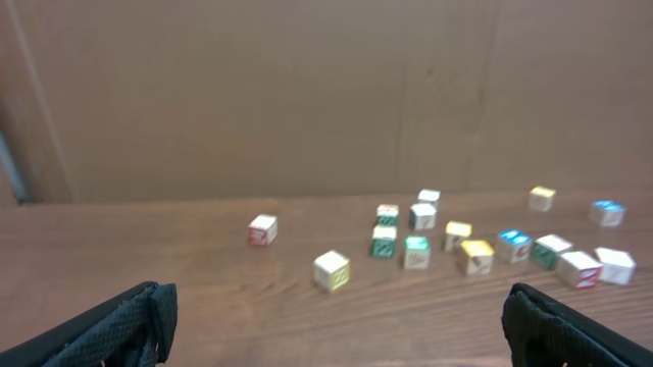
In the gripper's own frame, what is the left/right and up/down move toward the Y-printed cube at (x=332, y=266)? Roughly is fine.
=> Right by 1 centimeter / down by 19 centimeters
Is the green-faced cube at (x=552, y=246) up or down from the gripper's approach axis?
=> Down
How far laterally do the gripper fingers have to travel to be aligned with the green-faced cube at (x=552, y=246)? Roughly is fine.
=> Right by 29 centimeters
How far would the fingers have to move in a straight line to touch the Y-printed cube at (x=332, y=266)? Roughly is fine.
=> 30 centimeters
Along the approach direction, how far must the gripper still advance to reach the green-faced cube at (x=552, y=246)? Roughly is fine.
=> 28 centimeters
